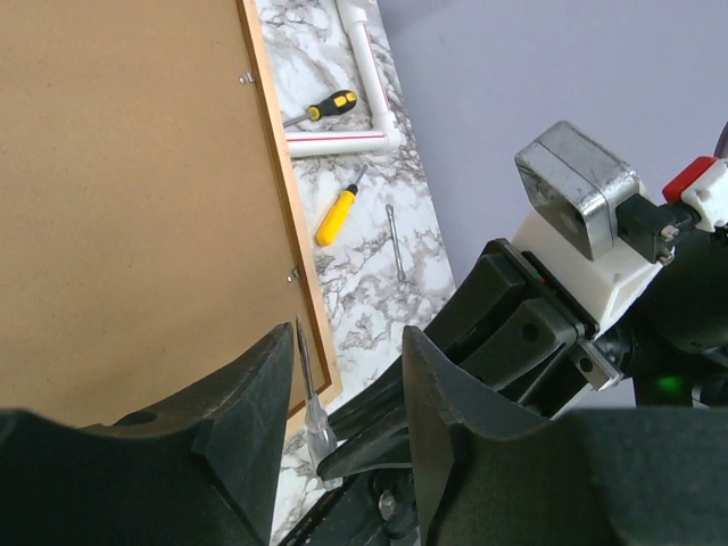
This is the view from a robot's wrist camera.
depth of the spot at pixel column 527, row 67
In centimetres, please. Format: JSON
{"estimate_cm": 64.4}
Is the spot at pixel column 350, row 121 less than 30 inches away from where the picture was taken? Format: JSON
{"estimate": true}
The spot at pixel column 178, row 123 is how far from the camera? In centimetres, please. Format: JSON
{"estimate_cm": 31.5}
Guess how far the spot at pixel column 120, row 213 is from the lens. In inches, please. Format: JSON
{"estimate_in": 10.9}
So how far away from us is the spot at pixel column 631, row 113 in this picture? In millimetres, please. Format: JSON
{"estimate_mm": 595}
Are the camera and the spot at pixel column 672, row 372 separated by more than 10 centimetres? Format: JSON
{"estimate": true}
